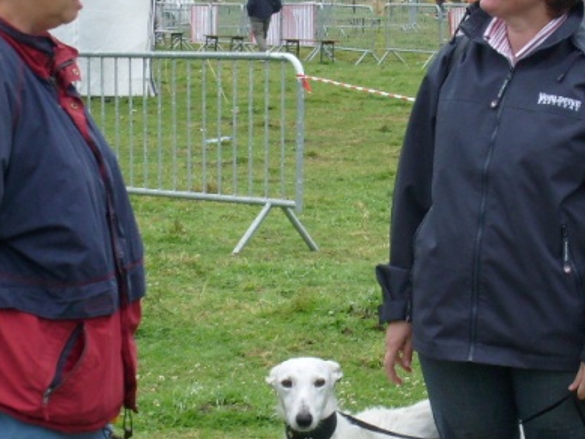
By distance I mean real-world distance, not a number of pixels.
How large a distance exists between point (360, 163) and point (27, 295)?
1235 cm

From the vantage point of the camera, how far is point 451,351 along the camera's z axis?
130 inches

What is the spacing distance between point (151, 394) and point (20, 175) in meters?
3.84

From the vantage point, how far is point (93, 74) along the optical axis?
14.3 meters

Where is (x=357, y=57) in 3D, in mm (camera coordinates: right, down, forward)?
(1471, -3662, 32030)

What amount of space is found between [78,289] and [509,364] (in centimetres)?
101

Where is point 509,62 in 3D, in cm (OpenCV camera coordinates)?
(51, -37, 331)

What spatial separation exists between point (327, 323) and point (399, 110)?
12819 mm

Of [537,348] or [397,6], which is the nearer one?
[537,348]

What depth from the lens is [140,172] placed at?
43.8 ft

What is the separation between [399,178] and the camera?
11.6 feet

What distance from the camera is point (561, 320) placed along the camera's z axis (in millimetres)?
3213

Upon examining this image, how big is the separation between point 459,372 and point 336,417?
0.34 meters

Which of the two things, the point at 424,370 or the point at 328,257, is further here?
the point at 328,257

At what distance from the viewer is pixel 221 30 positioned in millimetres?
34086

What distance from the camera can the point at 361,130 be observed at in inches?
719

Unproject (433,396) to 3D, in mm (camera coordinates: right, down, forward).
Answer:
(355, 443, 3491)

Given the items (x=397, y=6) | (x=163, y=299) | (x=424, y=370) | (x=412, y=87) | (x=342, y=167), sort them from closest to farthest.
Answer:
(x=424, y=370), (x=163, y=299), (x=342, y=167), (x=412, y=87), (x=397, y=6)

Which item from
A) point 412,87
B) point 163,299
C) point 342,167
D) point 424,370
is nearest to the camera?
point 424,370

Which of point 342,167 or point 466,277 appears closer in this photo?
point 466,277

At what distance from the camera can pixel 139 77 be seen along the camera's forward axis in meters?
12.4

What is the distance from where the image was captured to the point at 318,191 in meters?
13.3

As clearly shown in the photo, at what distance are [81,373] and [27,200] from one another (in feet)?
1.29
